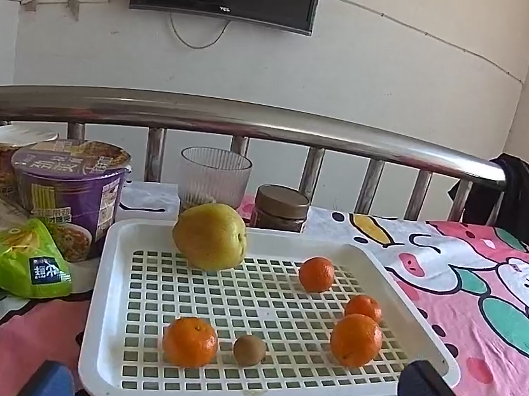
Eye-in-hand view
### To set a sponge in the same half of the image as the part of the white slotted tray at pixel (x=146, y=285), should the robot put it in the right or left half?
Left

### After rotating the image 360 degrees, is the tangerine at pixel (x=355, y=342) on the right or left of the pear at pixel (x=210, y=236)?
Right

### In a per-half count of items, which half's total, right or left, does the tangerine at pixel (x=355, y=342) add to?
Right

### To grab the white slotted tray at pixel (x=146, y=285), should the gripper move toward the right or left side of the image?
Left

